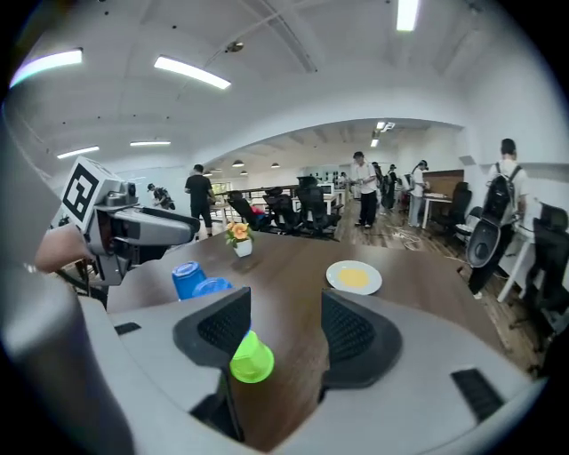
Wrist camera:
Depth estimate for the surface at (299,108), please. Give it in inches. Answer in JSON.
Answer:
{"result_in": 84.0}
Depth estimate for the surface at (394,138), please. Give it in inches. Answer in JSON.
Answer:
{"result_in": 137.5}
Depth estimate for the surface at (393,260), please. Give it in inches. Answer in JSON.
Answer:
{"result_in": 15.3}
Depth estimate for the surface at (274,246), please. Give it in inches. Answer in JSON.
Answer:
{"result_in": 23.7}
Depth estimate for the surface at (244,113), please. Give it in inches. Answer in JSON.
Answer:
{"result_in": 104.8}
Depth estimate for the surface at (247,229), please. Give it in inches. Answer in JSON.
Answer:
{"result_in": 20.0}
